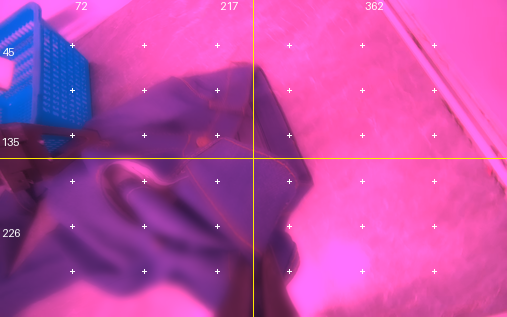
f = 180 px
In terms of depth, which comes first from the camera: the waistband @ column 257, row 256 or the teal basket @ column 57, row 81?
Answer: The waistband
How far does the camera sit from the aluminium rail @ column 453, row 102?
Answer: 224 millimetres
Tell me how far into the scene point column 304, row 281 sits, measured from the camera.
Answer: 236 millimetres
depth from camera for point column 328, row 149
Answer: 253 millimetres
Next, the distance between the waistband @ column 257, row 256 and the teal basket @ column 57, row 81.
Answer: 464 millimetres
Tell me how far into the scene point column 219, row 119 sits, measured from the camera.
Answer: 261 millimetres
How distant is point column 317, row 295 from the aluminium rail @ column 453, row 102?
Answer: 289 millimetres
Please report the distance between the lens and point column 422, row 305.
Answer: 203 millimetres
